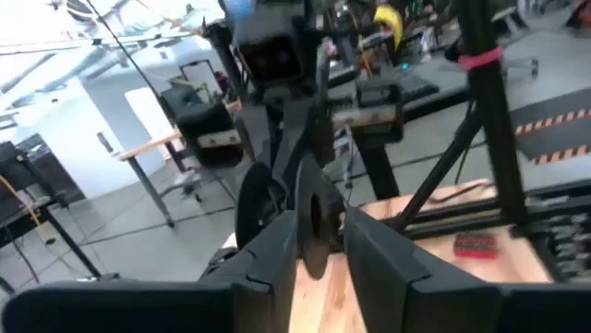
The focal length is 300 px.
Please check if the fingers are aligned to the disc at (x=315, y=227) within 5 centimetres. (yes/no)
yes
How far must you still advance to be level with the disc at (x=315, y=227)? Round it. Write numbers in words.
five centimetres
